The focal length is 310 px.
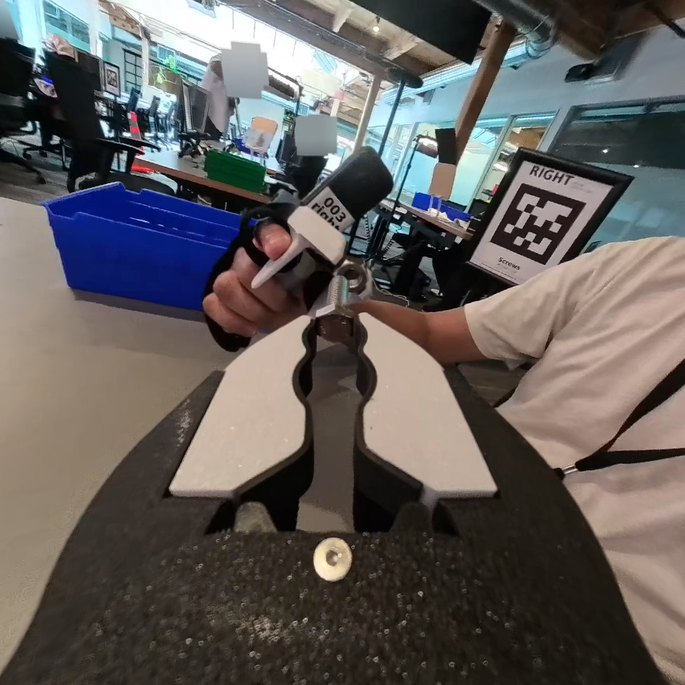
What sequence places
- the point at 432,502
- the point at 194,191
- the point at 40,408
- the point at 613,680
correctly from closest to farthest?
1. the point at 613,680
2. the point at 432,502
3. the point at 40,408
4. the point at 194,191

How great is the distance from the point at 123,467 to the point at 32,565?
0.187 meters

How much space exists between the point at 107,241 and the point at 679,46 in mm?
4917

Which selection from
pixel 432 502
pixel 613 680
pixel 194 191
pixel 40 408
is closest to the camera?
pixel 613 680

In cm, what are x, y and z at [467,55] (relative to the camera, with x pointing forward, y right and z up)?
(356.3, 142.9, 327.3)

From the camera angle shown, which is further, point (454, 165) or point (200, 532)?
point (454, 165)

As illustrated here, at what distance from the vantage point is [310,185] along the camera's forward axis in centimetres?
311.2

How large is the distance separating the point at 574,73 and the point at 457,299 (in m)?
3.369

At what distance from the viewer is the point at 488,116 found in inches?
183.77

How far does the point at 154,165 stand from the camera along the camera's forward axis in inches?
57.98

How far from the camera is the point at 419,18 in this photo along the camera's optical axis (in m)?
3.313

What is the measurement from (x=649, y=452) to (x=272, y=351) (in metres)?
0.407

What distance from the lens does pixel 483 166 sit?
4816 mm

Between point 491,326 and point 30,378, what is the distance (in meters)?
0.527

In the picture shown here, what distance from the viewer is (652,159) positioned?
10.544 feet

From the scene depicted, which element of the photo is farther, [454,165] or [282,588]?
[454,165]

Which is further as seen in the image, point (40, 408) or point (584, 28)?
point (584, 28)

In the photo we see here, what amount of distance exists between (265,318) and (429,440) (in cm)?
20.2

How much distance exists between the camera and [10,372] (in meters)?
0.266

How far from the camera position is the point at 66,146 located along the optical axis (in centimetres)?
357.9

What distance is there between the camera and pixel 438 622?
43 mm

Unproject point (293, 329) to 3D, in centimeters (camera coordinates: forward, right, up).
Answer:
(11.3, -1.8, 0.5)

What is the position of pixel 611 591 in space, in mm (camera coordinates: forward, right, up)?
(50, 42, -39)
